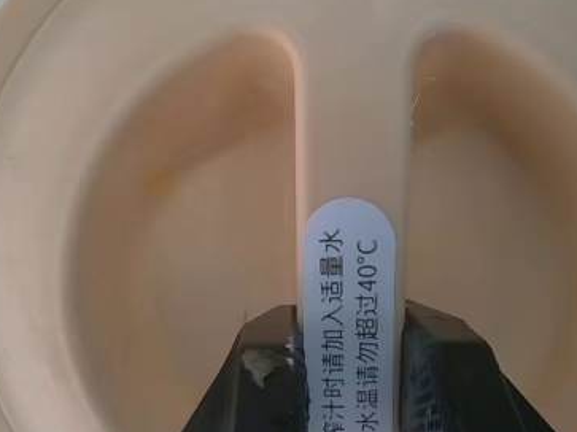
Estimate the distance between the camera and the point at 69,210. No need to be exact. 10 cm.
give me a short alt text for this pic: close-up of a cream plastic surface between dark gripper fingers
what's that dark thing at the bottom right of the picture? it looks like one of the gripper's dark fingers.
How far back from the lens is the lid at 154,242? No need to be exact. 11 cm.
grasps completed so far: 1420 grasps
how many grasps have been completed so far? 1420 grasps
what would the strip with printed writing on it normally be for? it's normally there to give instructions or warnings to whoever uses the item.
Need depth of the point at 407,374 from the camera. No need to be exact. 9 cm.
Compute the depth of the point at 283,310 in camera coordinates. No need to be exact. 9 cm.
